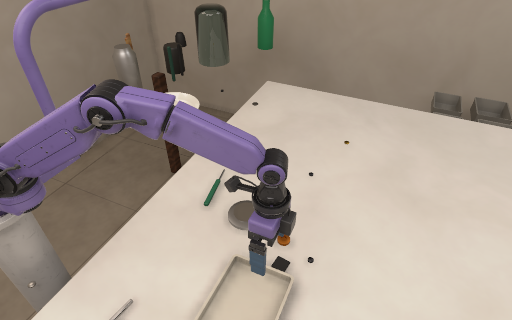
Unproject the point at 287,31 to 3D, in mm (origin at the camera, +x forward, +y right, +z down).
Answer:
(2343, 223, -910)

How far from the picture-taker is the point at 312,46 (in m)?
2.329

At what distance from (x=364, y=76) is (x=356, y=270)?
1761mm

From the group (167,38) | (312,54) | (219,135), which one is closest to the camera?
(219,135)

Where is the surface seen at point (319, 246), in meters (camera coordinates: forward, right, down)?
(0.901, 0.173, 0.236)

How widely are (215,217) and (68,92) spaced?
6.014 ft

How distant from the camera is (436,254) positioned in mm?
882

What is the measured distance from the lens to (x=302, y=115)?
4.735 feet

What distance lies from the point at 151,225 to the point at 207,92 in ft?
7.102

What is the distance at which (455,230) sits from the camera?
94.6 cm

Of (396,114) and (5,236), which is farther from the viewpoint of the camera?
(396,114)

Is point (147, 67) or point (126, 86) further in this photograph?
point (147, 67)

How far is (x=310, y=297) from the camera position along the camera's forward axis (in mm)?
786

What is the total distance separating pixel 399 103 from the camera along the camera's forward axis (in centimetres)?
230.2

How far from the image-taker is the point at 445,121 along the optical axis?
4.618 ft

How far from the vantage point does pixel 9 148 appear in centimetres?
55.8

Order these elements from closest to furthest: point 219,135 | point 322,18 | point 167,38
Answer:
point 219,135 → point 322,18 → point 167,38

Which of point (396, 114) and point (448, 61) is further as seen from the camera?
point (448, 61)

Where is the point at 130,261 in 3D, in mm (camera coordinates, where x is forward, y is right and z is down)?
(862, -327, 265)

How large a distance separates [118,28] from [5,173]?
7.369ft

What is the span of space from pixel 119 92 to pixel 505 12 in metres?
2.134

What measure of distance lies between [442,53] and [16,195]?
7.324ft

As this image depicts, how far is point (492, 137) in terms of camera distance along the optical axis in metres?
1.314
